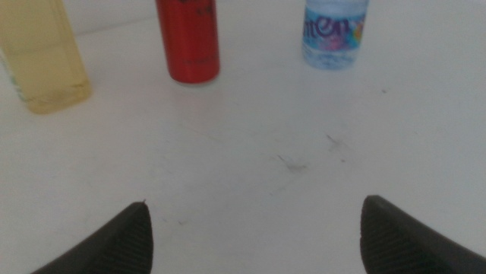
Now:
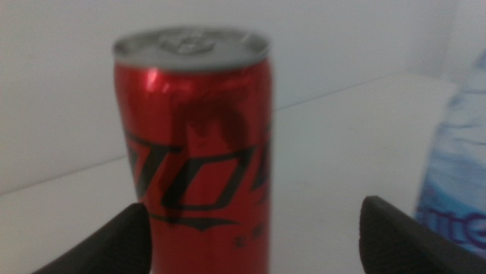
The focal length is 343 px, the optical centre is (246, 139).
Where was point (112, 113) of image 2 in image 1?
out of view
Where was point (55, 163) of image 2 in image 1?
[98, 23]
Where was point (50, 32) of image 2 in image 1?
out of view
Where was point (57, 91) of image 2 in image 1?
out of view
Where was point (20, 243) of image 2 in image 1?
[89, 58]
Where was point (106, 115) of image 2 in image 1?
out of view
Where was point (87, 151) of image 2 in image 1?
[117, 17]
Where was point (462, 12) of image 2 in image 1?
out of view
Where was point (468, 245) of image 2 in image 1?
[322, 38]
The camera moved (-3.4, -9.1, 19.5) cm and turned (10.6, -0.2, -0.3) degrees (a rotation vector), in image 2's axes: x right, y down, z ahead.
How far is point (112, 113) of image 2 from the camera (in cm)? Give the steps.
Same point in image 1: out of view, so can't triangulate
Depth ≈ 31.9 cm
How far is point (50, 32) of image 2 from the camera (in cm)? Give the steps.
Same point in image 1: out of view, so can't triangulate
Depth ≈ 26.4 cm
